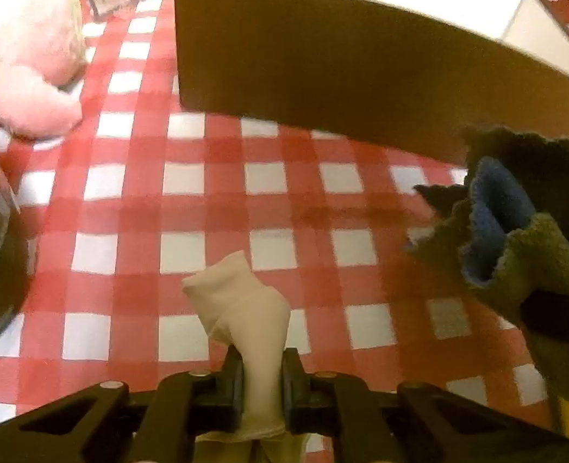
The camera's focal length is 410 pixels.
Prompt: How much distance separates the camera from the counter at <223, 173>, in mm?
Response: Close to 275 millimeters.

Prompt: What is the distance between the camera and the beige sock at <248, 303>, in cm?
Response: Around 14.4 centimeters.

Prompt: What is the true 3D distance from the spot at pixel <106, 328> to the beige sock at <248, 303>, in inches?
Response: ~4.3 inches

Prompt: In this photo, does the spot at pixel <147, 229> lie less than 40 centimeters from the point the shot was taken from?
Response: yes

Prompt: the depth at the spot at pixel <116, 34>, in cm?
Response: Approximately 35.6 centimeters.

